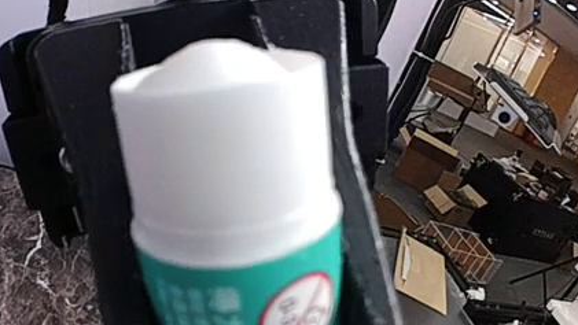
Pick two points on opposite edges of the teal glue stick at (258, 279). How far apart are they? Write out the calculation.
True span ≈ 2.1 cm
Opposite edges: (150, 292), (341, 270)
Span in pixels = √((341 − 150)² + (292 − 270)²) = 192 px
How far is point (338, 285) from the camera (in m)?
0.053
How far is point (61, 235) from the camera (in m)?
0.133
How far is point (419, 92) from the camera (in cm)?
77.2
